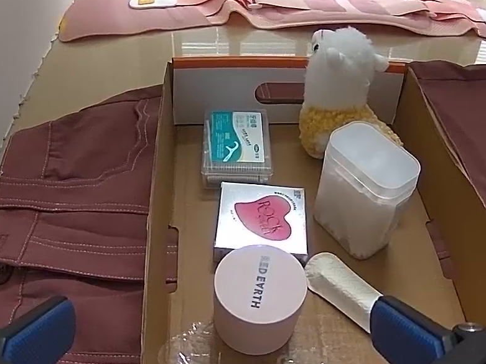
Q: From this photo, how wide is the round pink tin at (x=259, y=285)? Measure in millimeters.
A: 51 millimeters
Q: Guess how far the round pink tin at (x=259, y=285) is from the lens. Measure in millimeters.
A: 268 millimeters
